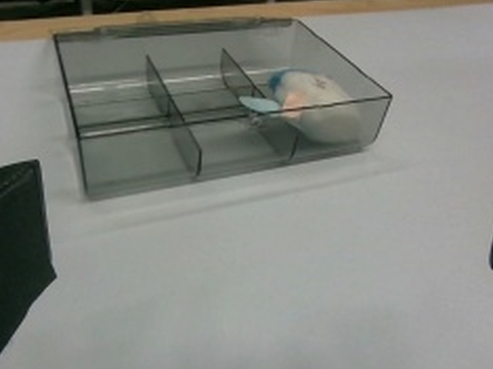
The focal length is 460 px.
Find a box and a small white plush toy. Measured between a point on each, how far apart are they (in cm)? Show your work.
Box: at (154, 135), depth: about 22.7 cm
Small white plush toy: at (313, 103), depth: about 26.8 cm
Difference in the image plane: about 8.9 cm
Depth difference = 26.8 - 22.7 = 4.1 cm
Total distance = sqrt(difference in the image plane^2 + depth difference^2) = sqrt(8.9^2 + 4.1^2) = 9.8 cm
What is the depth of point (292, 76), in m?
0.28
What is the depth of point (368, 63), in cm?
41.2
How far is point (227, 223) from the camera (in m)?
0.24
